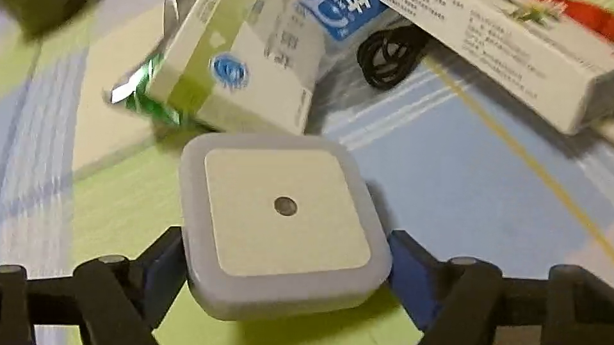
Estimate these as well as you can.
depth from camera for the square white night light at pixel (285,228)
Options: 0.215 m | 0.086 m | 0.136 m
0.136 m

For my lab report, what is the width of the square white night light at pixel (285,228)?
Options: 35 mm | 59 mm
59 mm

